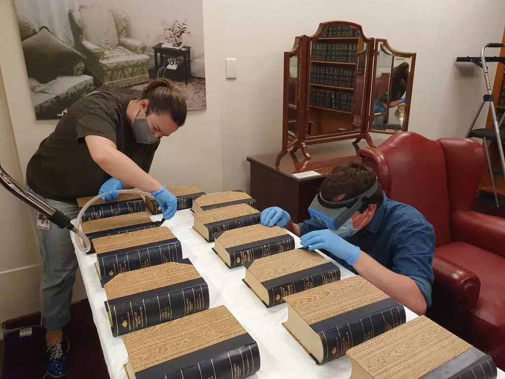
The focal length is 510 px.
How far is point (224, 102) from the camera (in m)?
2.714
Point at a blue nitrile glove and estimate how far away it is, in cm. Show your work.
Position in the image: (331, 245)
Opposite edges: (303, 235), (359, 255)
Apparent size = √((359 − 303)² + (255 − 235)²) = 59 px
Physical size ≈ 18.5 cm
Depth = focal length × physical size / apparent size = 510 × 18.5 / 59 = 159.9 cm
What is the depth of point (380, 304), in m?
1.292
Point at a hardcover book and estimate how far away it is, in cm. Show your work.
Position in the image: (341, 317)
Opposite edges: (285, 327), (402, 306)
Apparent size = √((402 − 285)² + (327 − 306)²) = 119 px
Physical size ≈ 29.7 cm
Depth = focal length × physical size / apparent size = 510 × 29.7 / 119 = 127.3 cm
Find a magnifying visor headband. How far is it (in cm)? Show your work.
Position in the image: (340, 208)
Opposite edges: (312, 216), (376, 191)
Apparent size = √((376 − 312)² + (216 − 191)²) = 69 px
Physical size ≈ 22.3 cm
Depth = focal length × physical size / apparent size = 510 × 22.3 / 69 = 164.8 cm
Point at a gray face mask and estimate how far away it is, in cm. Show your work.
Position in the image: (142, 131)
Opposite edges: (135, 116), (150, 144)
Apparent size = √((150 − 135)² + (144 − 116)²) = 32 px
Physical size ≈ 12.3 cm
Depth = focal length × physical size / apparent size = 510 × 12.3 / 32 = 196.0 cm
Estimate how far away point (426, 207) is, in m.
2.324
